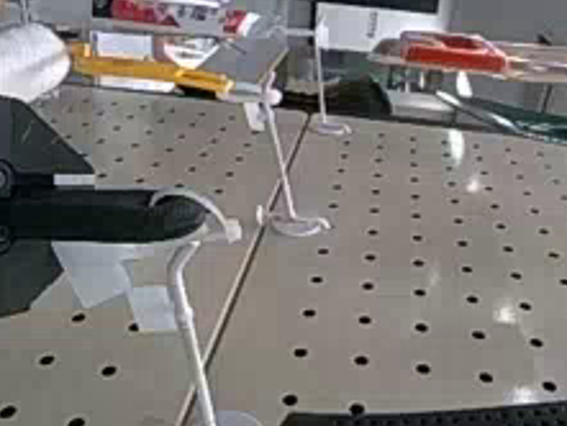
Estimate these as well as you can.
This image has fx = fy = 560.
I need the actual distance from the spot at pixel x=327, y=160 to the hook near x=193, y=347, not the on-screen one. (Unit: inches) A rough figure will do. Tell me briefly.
About 11 inches apart.

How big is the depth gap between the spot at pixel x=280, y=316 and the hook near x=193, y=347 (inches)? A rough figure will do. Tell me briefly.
About 4 inches further away.

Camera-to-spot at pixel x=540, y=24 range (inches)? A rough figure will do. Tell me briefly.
Maybe 123 inches.

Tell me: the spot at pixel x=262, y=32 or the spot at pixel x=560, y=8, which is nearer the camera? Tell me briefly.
The spot at pixel x=262, y=32, I think.

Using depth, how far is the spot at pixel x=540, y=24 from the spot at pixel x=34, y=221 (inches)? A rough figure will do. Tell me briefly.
Roughly 140 inches.

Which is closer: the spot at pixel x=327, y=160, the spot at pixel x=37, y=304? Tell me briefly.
It's the spot at pixel x=37, y=304.

